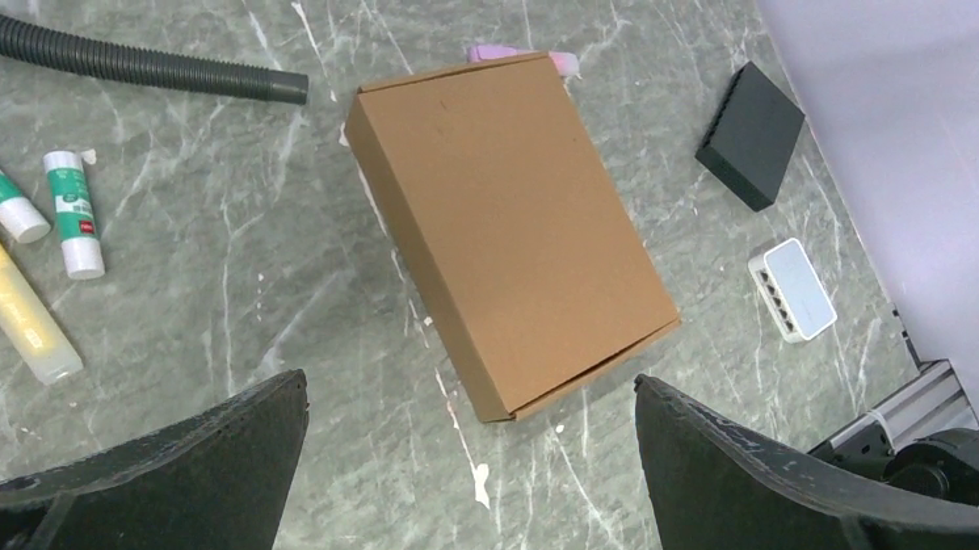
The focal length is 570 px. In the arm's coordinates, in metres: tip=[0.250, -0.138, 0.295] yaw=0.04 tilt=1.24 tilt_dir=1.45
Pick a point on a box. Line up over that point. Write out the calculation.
Box: pixel (549, 302)
Going straight down, the gripper lands at: (317, 457)
Gap right in the image ≈ 0.148 m
Gap up in the image ≈ 0.114 m
Image right, in the arm's axes = (cos(yaw), sin(yaw)) = (cos(0.04), sin(0.04)) = (0.999, 0.040)
Image up, in the arm's axes = (-sin(yaw), cos(yaw)) = (-0.040, 0.999)
Move = gap right · image right + gap up · image up = 0.148 · (0.999, 0.040) + 0.114 · (-0.040, 0.999) = (0.143, 0.120) m
Target = tip + move = (0.250, -0.138) + (0.143, 0.120) = (0.393, -0.018) m
Length of the move = √(0.143² + 0.120²) = 0.187 m
Already lined up (within 0.02 m)? 0.187 ≥ 0.02, so no
